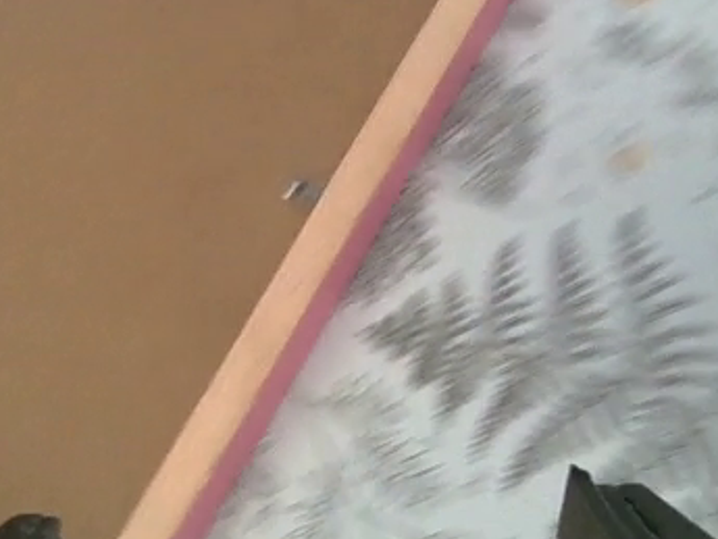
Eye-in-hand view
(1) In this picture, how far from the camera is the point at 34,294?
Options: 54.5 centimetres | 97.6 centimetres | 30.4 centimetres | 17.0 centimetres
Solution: 30.4 centimetres
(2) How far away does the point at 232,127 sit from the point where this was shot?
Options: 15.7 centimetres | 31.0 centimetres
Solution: 31.0 centimetres
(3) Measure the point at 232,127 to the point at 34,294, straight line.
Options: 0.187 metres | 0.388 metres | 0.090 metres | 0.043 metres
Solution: 0.090 metres
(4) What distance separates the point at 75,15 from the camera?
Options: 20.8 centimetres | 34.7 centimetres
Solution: 34.7 centimetres
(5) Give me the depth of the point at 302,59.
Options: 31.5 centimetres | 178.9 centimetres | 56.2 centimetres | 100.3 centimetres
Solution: 31.5 centimetres
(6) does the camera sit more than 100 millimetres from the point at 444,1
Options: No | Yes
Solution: Yes
